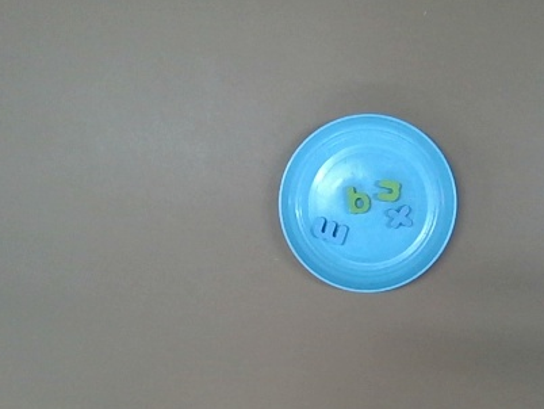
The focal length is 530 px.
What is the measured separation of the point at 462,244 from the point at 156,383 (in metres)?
0.411

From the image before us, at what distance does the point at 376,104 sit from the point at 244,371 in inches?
13.97

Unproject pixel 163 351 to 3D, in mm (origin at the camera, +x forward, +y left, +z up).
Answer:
(651, 134, -182)

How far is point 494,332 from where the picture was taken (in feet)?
1.909

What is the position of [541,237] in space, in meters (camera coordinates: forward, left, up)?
(0.573, -0.310, -0.037)

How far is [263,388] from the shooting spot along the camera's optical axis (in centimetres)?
63.0

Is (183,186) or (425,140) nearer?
(425,140)

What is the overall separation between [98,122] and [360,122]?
312mm

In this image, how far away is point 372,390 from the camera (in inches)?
23.90

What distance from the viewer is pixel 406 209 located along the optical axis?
1.945 feet

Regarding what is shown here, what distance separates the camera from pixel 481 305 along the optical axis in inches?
23.02

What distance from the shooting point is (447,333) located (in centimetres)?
59.1

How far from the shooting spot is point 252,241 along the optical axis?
0.630 meters

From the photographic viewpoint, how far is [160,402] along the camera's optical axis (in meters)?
0.652

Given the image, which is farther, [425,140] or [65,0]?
[65,0]

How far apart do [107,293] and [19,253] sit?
121 millimetres

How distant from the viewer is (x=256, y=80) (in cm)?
62.7

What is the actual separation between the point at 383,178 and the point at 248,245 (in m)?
0.178

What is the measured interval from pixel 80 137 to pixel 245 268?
25.2 cm

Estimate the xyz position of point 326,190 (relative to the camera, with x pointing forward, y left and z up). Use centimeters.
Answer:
(60.8, -6.4, 1.6)
